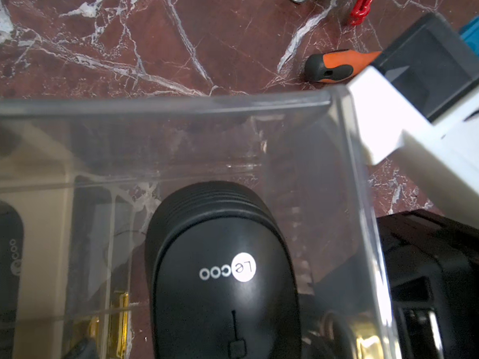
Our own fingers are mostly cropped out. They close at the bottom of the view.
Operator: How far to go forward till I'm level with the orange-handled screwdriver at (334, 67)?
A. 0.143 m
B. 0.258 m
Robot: B
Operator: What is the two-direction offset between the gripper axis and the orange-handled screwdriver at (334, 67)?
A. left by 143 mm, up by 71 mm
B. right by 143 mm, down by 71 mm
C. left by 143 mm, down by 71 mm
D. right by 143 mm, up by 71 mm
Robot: D
